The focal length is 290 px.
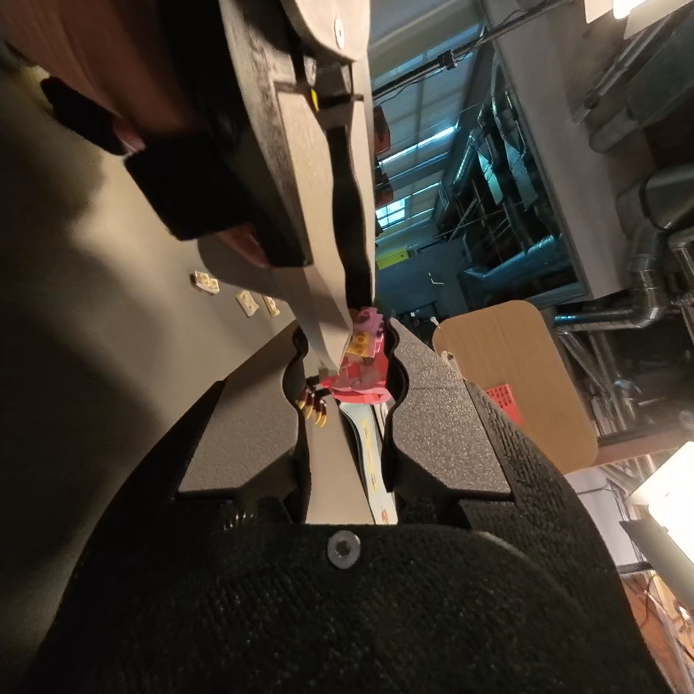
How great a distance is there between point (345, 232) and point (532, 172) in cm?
418.4

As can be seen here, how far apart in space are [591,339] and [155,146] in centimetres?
406.4

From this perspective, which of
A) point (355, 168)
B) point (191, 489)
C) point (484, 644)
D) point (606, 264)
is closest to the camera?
point (484, 644)

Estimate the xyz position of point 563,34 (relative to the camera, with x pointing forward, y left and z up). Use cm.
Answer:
(248.2, -184.4, 266.7)

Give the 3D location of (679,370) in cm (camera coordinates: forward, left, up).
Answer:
(267.3, -305.1, -21.7)

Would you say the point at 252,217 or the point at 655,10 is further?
the point at 655,10

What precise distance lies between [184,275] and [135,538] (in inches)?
5.21

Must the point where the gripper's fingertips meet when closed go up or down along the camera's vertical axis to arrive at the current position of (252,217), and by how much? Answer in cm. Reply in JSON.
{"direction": "up", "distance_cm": 2.3}

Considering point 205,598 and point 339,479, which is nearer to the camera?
point 205,598

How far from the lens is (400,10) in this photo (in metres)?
2.56

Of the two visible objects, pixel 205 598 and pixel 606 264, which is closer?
pixel 205 598

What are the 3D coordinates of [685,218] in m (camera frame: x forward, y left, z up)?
(2.073, -2.412, 0.912)

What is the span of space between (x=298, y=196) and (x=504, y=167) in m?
4.97

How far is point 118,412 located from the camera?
3.89 inches

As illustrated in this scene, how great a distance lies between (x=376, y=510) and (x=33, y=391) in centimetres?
34.4

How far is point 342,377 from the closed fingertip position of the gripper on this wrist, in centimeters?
8.3

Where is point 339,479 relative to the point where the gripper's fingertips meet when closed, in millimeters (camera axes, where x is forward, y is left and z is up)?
(117, 7, -136)

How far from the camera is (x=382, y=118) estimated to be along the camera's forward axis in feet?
11.71

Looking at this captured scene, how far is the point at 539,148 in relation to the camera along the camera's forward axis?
8.428ft

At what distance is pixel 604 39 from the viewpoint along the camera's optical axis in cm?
241.8

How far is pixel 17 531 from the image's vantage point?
0.222 ft

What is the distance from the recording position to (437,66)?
2.686 ft

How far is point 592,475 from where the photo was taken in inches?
171.11

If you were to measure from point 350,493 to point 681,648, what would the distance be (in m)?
6.96

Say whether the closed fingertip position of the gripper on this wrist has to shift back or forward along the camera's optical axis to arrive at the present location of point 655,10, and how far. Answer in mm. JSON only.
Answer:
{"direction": "forward", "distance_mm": 514}

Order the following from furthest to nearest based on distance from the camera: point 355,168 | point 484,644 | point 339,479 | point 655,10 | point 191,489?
1. point 655,10
2. point 339,479
3. point 355,168
4. point 191,489
5. point 484,644

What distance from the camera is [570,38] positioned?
8.113 ft
